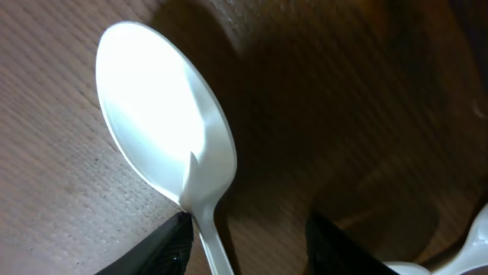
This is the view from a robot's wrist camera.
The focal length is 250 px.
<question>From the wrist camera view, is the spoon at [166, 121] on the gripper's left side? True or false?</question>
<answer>True</answer>
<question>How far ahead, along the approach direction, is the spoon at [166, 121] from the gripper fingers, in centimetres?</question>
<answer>Around 0.6 cm</answer>
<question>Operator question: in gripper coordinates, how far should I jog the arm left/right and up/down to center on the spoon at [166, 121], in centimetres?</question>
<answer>2.5 cm left, then 4.1 cm up</answer>
